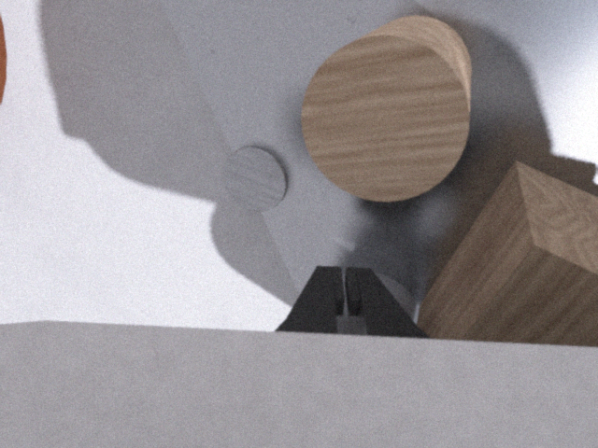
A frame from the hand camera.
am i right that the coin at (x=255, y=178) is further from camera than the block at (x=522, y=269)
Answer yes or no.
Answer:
yes
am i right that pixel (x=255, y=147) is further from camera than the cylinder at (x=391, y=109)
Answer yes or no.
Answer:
yes
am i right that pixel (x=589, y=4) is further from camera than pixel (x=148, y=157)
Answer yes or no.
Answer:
no
